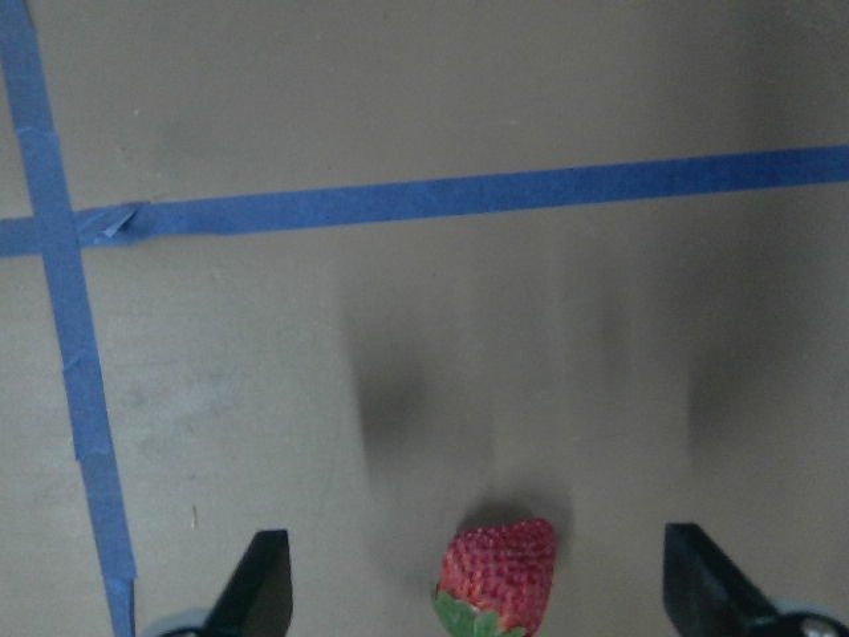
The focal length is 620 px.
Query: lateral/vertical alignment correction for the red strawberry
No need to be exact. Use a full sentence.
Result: To face the red strawberry head-on, the hand should translate 1 cm right and 1 cm down.
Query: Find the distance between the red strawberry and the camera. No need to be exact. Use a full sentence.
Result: The red strawberry has a depth from the camera of 16 cm.
